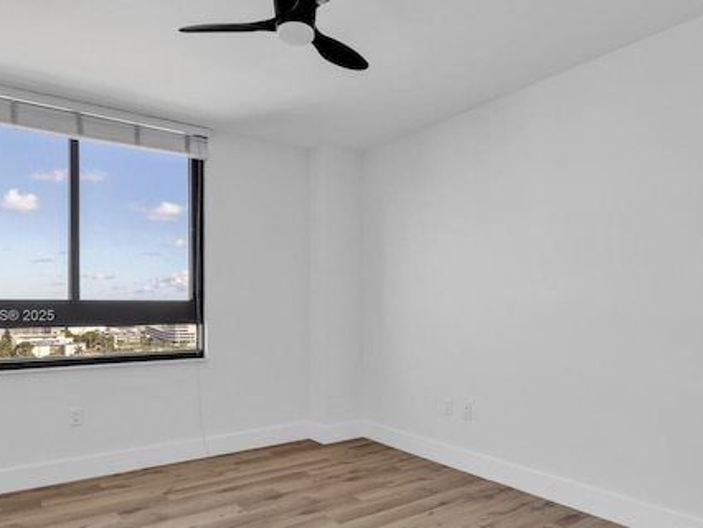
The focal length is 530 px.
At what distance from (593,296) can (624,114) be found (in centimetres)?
96

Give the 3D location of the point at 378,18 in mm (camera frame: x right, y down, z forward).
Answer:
(133, -1130, 2595)

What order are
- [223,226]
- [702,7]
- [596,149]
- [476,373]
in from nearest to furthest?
[702,7]
[596,149]
[476,373]
[223,226]

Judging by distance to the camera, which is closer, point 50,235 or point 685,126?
point 685,126

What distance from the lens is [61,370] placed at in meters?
3.47

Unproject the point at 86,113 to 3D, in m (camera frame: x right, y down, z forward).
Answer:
(-1.70, -0.95, 3.60)

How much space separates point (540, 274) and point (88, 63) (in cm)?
282

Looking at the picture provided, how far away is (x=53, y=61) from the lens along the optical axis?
3062 mm

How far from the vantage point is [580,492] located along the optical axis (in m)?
2.80

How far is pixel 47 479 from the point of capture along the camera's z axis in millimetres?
3307

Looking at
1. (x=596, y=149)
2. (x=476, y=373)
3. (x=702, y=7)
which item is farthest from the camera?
(x=476, y=373)

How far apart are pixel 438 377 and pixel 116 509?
223 centimetres

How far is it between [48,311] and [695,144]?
3.81 meters

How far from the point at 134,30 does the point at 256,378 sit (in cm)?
257

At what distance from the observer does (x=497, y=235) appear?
3.45m

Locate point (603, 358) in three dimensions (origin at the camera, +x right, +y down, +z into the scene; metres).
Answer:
(1.37, 0.52, 2.78)

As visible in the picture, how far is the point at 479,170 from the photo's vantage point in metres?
3.61

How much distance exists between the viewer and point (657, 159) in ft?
8.66

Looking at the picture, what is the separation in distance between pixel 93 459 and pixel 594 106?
3778mm

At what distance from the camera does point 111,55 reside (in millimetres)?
2987

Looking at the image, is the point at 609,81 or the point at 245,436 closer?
the point at 609,81

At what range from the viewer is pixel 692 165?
250 centimetres
